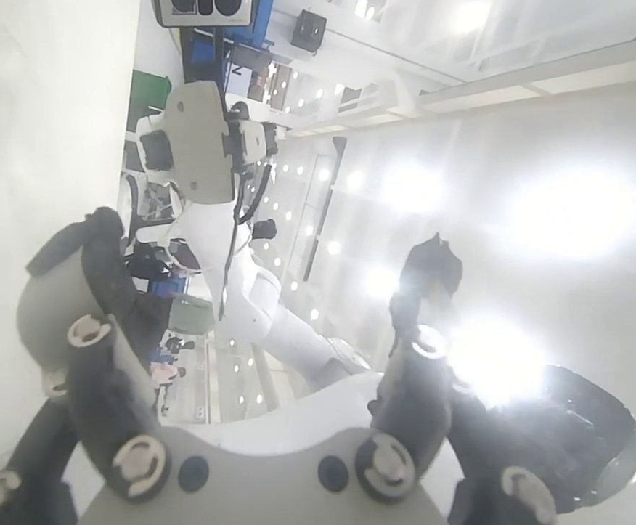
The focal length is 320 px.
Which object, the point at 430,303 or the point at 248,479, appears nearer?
the point at 248,479

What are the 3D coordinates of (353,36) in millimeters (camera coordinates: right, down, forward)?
(406, -2740, 3858)

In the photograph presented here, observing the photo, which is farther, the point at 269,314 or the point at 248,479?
the point at 269,314

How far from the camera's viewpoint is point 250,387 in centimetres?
565.7

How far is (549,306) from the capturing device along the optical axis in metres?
2.718

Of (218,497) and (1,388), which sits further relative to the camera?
(1,388)

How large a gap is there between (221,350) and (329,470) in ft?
20.556

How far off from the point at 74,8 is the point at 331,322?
5.714 meters

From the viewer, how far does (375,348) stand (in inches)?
196.59

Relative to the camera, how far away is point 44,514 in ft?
0.222

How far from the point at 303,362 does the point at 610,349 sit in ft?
8.627

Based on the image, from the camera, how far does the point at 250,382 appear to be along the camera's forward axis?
5.691 metres

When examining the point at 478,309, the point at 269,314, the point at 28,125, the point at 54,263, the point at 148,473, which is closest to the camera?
the point at 148,473

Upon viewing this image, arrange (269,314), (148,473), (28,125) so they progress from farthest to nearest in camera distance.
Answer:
1. (269,314)
2. (28,125)
3. (148,473)

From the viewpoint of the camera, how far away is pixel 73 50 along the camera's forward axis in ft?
1.146

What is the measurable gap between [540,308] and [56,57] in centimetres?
318.5

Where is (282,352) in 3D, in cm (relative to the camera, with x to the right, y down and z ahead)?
(-6.6, 15.1, 55.4)

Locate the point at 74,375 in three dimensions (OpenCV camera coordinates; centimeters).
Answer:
(-5.8, 2.7, 7.1)

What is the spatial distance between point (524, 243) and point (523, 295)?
1.380 ft

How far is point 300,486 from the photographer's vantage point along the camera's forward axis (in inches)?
2.52

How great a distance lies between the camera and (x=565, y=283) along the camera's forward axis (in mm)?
2656

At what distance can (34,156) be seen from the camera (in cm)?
31.0

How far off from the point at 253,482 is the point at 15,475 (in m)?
0.056
